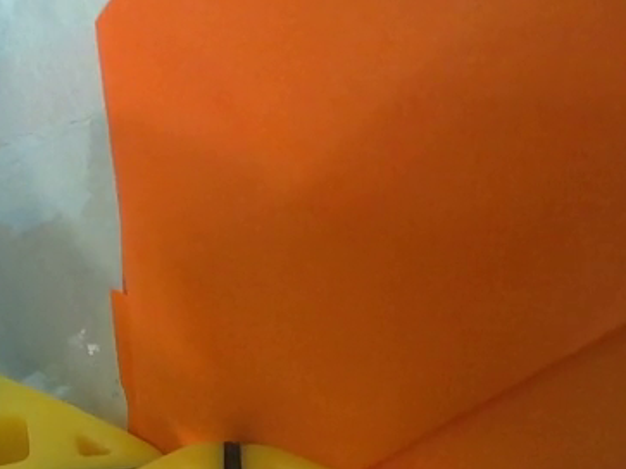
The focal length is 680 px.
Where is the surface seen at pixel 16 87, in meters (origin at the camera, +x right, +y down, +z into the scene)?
(-0.041, -0.020, 0.089)

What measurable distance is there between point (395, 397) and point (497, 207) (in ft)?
0.08

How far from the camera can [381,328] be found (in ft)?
0.22

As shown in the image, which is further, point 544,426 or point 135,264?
point 135,264

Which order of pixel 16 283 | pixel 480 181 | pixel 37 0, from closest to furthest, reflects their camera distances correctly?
pixel 480 181 < pixel 37 0 < pixel 16 283

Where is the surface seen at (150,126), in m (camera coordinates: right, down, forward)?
(-0.018, -0.012, 0.073)

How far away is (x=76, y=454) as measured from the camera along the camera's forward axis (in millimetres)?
99

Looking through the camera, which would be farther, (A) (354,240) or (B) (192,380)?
(B) (192,380)

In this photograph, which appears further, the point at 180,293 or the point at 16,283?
the point at 16,283

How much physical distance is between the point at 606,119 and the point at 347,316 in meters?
0.03

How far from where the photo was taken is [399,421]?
0.233 ft

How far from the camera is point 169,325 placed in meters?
0.09

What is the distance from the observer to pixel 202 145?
0.227ft

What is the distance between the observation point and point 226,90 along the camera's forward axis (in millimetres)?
64

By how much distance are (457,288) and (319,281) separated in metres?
0.01

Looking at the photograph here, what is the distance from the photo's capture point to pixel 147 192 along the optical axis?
0.08m

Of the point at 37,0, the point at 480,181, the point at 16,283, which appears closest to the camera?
the point at 480,181

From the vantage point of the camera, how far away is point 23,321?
0.394 ft

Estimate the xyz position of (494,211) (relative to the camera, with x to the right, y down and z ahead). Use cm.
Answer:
(1.4, -0.2, 5.5)

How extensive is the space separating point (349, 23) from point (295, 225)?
0.067ft

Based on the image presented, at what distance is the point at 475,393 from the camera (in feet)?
0.21
